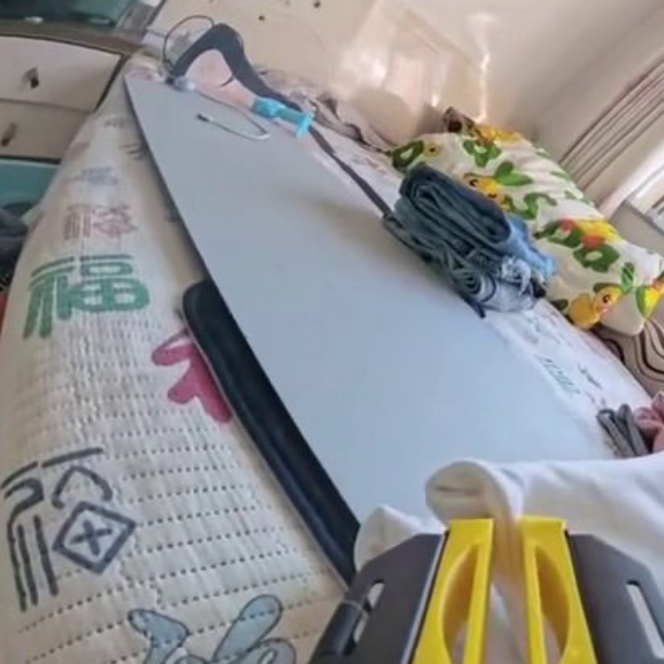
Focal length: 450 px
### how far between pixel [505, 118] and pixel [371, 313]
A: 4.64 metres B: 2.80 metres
B

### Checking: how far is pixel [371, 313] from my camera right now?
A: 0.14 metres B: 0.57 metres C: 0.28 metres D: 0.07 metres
B

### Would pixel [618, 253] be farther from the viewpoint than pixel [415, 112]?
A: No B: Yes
A

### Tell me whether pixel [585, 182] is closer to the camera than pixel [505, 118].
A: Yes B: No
A

